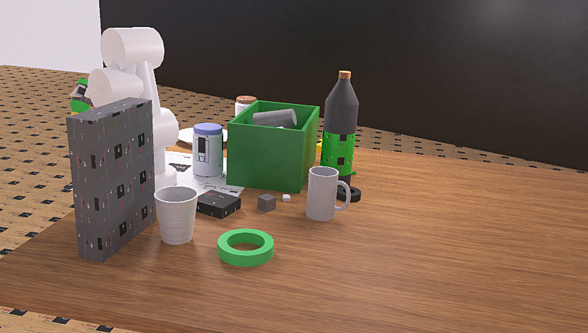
the cube at (x=266, y=202) camera range (centimetres) = 116.5
the box at (x=111, y=175) z distance from camera (centimetres) = 90.8
the jar at (x=207, y=150) or the surface at (x=71, y=216) in front = surface at (x=71, y=216)
less depth (the surface at (x=155, y=274) vs the surface at (x=331, y=237)) = surface at (x=155, y=274)
